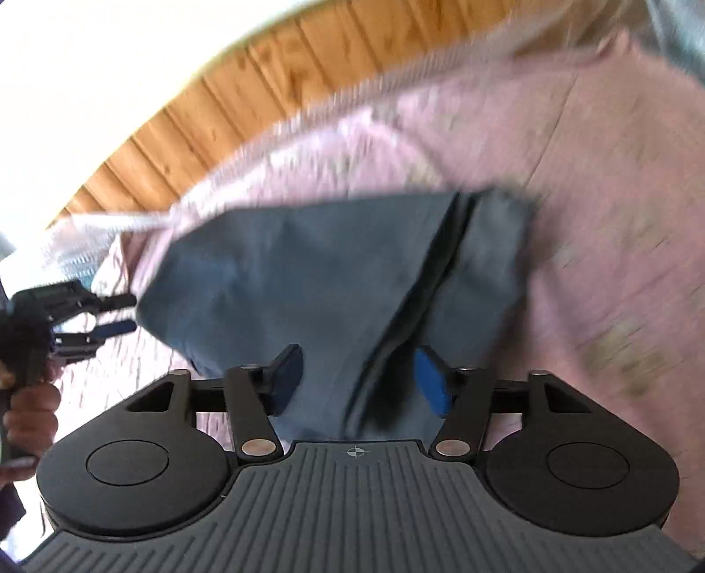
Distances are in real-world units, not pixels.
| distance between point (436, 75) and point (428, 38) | 69 mm. |
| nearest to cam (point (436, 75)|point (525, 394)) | Point (525, 394). |
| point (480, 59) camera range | 426 mm. |
